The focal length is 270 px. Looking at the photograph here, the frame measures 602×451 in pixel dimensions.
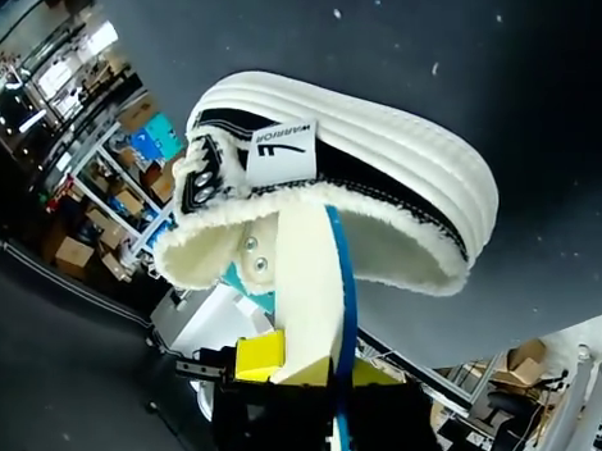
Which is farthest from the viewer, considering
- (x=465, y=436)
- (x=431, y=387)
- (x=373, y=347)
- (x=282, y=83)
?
(x=465, y=436)

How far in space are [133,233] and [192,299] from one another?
5.271 ft

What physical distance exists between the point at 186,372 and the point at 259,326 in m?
3.577

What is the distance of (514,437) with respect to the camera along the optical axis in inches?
43.84

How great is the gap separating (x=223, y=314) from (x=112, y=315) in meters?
1.929

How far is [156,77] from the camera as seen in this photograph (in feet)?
1.068

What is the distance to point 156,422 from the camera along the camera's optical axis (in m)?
2.649

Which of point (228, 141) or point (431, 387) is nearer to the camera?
point (228, 141)

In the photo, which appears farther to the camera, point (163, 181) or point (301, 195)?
point (163, 181)

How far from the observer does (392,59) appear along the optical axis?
3.67 inches

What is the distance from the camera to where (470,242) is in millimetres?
93

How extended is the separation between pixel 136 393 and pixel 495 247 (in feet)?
14.210

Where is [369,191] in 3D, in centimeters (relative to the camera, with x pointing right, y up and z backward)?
(2.6, 1.3, -10.1)

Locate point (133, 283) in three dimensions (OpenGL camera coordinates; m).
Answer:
(-2.665, -0.819, -3.577)

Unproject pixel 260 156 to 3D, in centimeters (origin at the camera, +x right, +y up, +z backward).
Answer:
(-2.0, 3.3, -12.6)

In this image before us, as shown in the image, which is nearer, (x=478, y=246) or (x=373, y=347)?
(x=478, y=246)

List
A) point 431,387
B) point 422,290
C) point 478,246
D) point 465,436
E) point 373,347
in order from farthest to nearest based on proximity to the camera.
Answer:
point 465,436, point 373,347, point 431,387, point 422,290, point 478,246

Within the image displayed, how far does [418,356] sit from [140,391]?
4.110 meters

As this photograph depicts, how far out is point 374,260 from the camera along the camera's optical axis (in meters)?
0.139

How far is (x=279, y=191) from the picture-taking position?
4.37 inches

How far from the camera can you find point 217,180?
0.137m

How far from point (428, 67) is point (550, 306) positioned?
0.160 metres

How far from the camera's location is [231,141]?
0.509 feet
